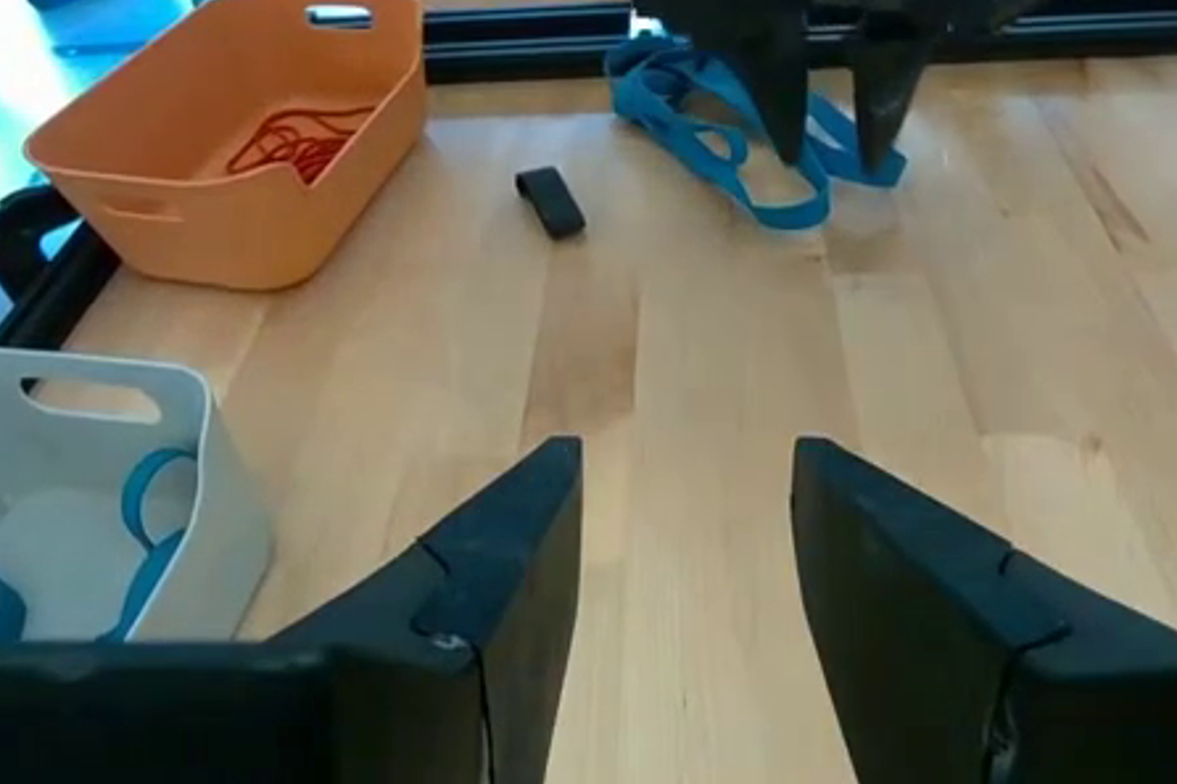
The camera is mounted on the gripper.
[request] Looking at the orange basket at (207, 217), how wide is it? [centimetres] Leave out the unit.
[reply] 21.4
